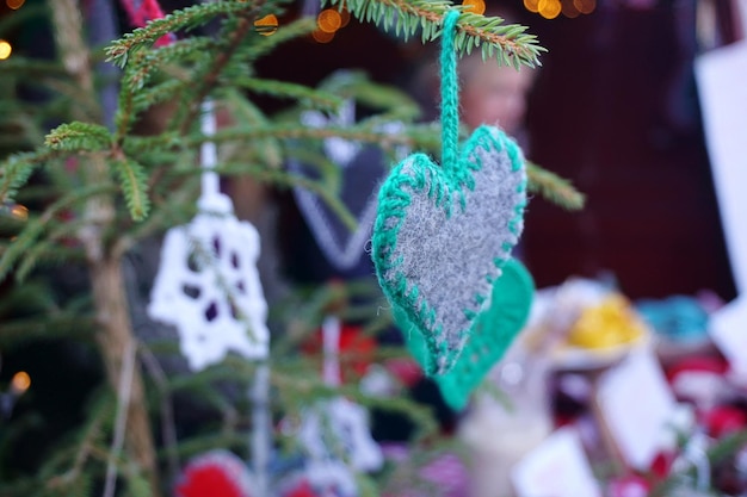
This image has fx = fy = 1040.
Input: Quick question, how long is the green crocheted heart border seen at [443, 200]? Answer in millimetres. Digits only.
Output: 102
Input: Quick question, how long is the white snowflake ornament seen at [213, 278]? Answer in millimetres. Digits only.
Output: 144
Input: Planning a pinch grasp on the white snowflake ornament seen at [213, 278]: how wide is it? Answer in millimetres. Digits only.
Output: 58
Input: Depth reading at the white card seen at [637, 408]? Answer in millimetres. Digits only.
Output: 1030
